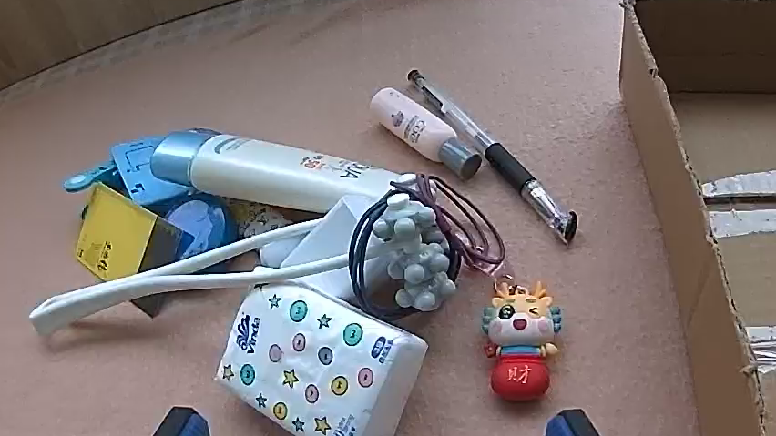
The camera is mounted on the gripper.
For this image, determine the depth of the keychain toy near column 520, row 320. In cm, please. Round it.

21 cm

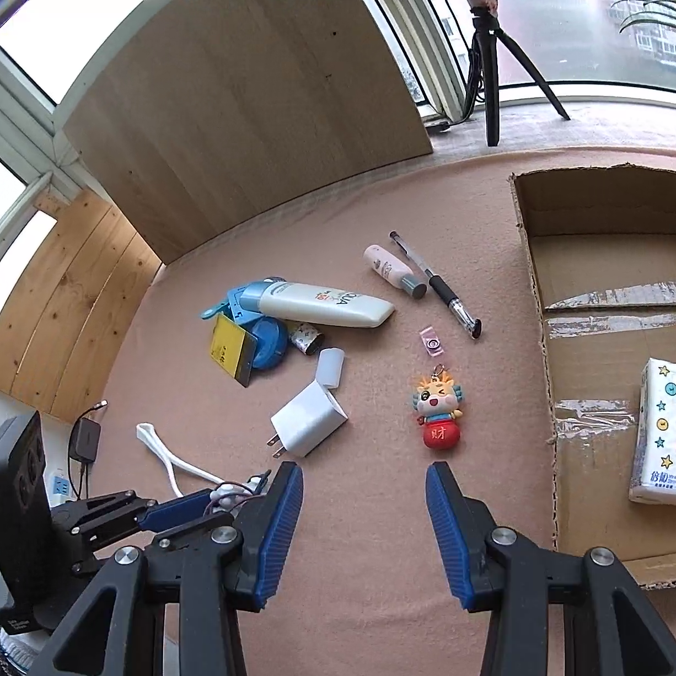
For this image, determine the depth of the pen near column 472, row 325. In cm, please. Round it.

23 cm

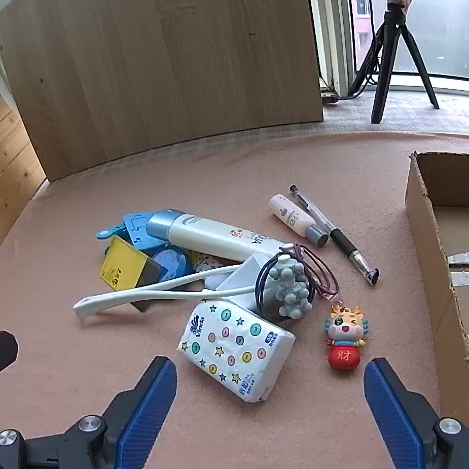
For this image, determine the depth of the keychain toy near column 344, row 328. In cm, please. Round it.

22 cm

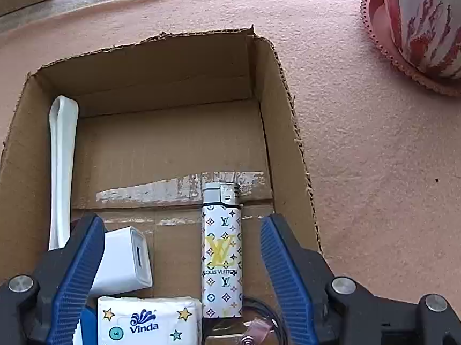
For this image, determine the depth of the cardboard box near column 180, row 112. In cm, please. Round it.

25 cm

